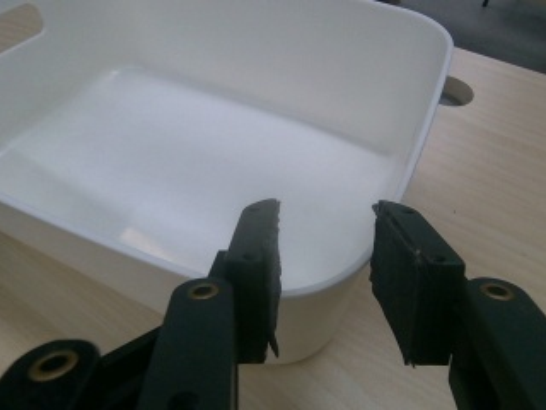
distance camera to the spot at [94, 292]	20.7 centimetres
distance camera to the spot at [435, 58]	20.4 centimetres
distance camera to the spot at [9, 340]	19.2 centimetres
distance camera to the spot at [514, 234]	22.9 centimetres
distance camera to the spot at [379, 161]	25.9 centimetres
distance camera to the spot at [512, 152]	27.7 centimetres
